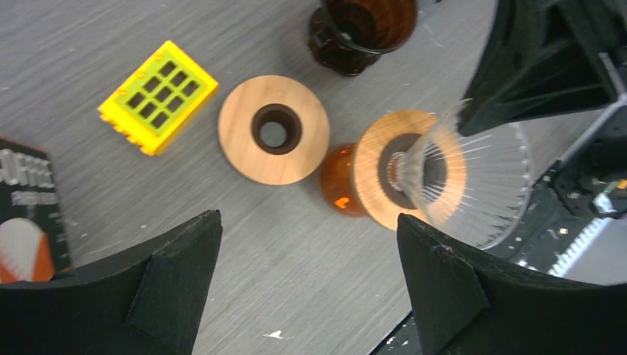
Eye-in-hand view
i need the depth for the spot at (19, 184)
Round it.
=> 25 centimetres
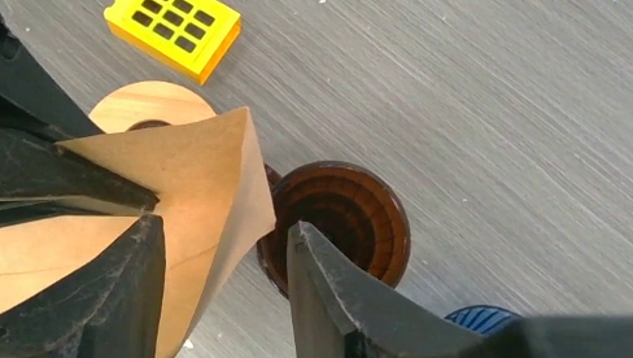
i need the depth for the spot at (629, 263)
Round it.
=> 51 centimetres
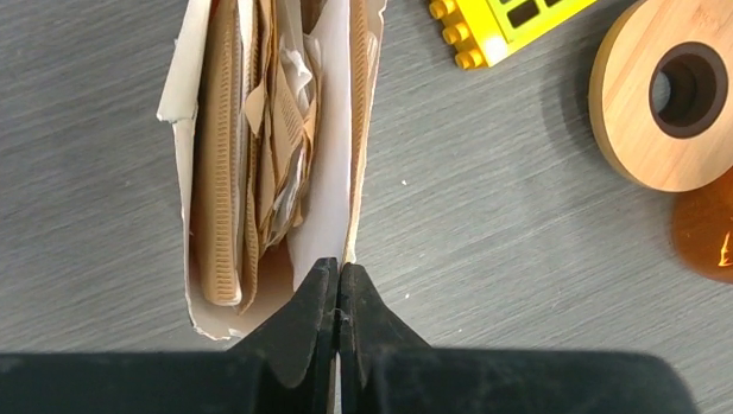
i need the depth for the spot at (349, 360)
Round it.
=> 8 centimetres
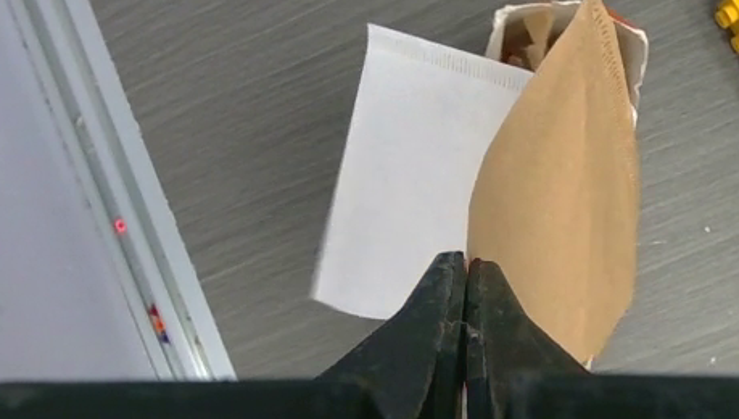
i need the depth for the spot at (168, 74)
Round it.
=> 44 centimetres
